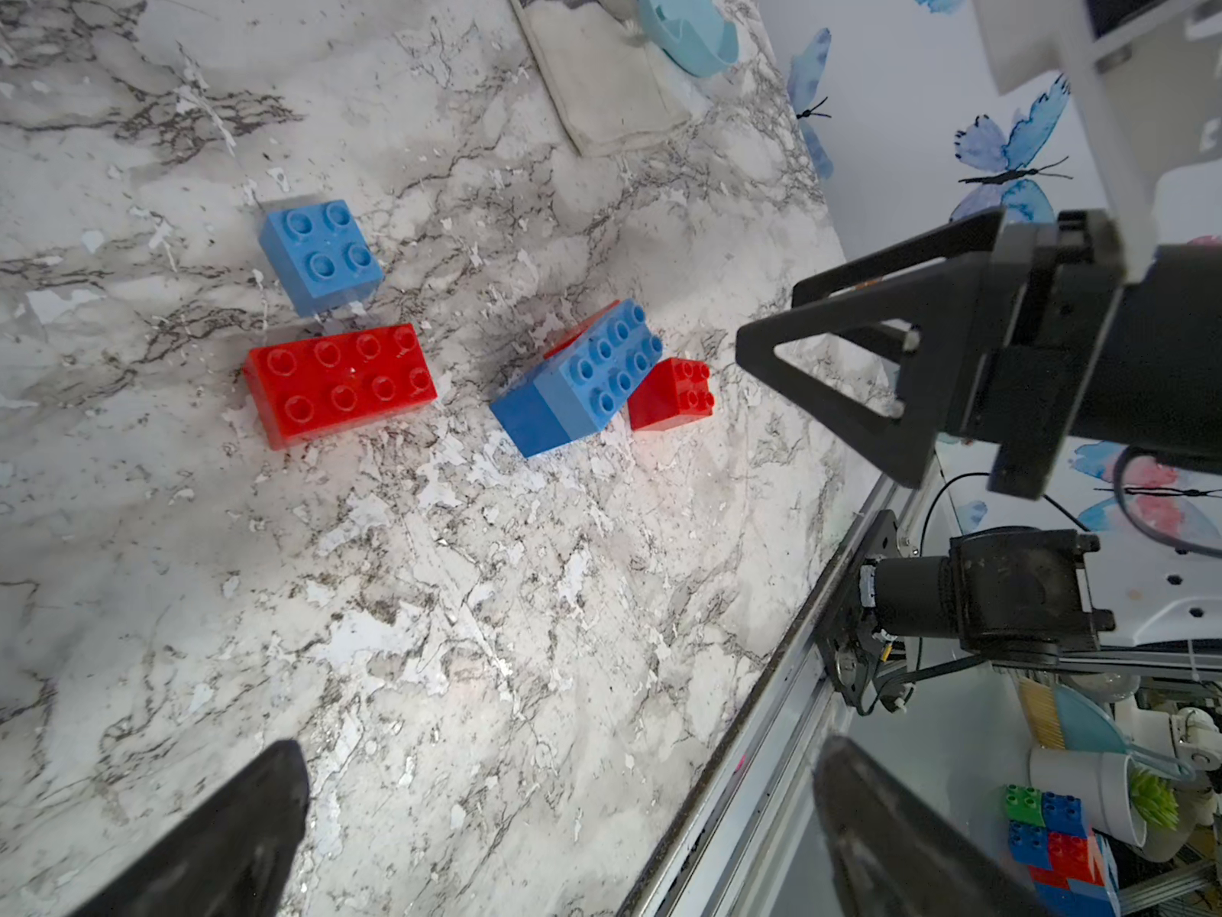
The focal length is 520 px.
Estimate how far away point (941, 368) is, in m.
0.146
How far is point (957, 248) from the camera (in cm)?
19.2
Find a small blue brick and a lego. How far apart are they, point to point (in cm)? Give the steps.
Small blue brick: at (1026, 838), depth ≈ 60.0 cm
Lego: at (313, 243), depth ≈ 19.8 cm
Gap in the image plane ≈ 81.1 cm
Depth gap = 60.0 - 19.8 = 40.2 cm
Distance = sqrt(gap in the image plane^2 + depth gap^2) = sqrt(81.1^2 + 40.2^2) = 90.5 cm
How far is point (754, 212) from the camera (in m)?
0.472
